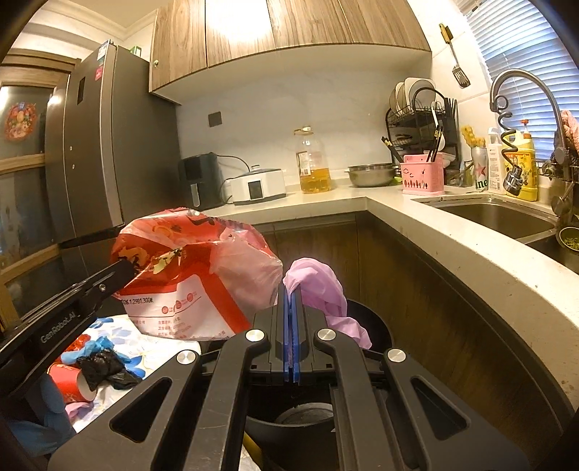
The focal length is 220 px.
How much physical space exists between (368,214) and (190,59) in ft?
3.751

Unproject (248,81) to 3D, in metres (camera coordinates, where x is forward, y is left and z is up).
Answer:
(1.098, 0.237, 0.938)

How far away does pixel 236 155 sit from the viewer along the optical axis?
126.7 centimetres

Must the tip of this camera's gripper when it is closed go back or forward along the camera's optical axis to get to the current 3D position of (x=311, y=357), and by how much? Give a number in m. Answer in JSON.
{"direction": "back", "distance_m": 0.057}

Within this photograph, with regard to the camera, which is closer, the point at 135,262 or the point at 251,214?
the point at 135,262

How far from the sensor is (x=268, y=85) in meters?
1.137

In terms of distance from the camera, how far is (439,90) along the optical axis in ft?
2.537

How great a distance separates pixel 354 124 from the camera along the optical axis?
46.04 inches

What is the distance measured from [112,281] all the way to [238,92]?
1.405 meters

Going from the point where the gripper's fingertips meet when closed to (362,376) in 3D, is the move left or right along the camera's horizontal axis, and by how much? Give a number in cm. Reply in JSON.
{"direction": "right", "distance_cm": 2.2}

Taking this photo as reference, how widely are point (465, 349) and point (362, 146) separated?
1.219 metres

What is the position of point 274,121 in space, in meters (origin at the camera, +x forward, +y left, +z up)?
(1.202, 0.083, 0.684)

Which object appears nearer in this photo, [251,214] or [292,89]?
[251,214]

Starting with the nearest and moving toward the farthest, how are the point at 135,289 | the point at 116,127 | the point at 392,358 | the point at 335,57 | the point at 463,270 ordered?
the point at 392,358 < the point at 135,289 < the point at 463,270 < the point at 116,127 < the point at 335,57

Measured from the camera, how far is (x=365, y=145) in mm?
1199

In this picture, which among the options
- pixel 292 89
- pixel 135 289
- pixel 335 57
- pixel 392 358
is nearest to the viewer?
pixel 392 358

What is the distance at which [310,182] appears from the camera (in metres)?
1.067

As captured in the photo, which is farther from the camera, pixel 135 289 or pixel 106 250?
pixel 106 250

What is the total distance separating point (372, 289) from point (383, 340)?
60.4cm

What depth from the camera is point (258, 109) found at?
3.894 ft

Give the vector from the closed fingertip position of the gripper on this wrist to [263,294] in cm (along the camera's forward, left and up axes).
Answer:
(3.4, 2.0, -0.7)

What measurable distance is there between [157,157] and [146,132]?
16.7cm

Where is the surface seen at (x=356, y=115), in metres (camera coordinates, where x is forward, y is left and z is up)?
(1.151, -0.410, 0.725)

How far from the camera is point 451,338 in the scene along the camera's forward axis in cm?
26.8

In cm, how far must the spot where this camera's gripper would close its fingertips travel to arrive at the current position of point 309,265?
2.3

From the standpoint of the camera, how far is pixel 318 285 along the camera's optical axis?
128 mm

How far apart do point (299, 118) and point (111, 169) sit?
1036 mm
